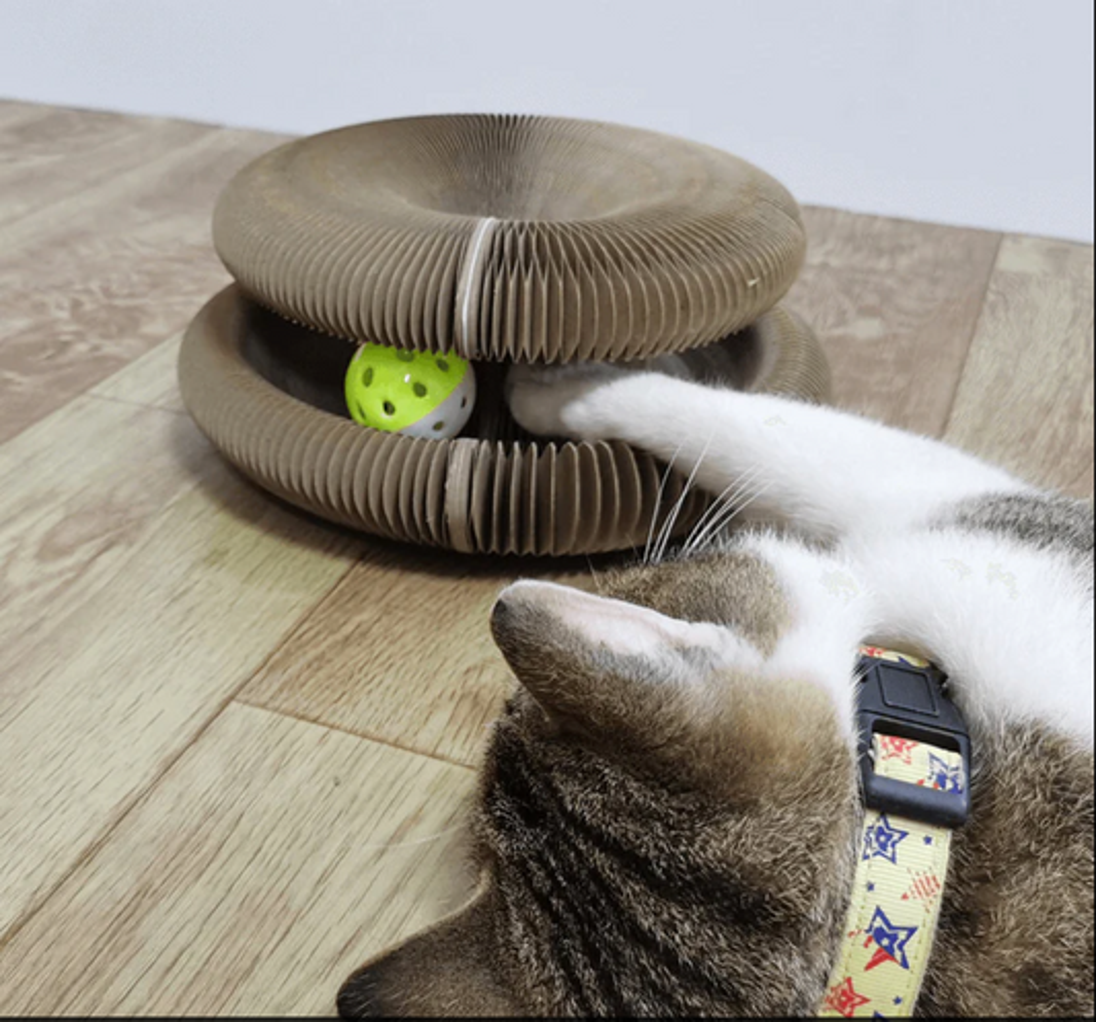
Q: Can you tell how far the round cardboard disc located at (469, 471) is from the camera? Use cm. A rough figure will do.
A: 62 centimeters
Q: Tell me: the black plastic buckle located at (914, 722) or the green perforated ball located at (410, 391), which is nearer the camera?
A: the black plastic buckle
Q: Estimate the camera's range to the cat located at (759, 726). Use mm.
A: 460 millimeters
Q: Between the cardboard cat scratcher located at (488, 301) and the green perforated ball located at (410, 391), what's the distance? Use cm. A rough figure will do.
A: 5 centimeters
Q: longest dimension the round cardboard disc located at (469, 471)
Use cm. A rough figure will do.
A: 21 centimeters
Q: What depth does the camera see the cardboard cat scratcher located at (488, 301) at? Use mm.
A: 613 millimeters
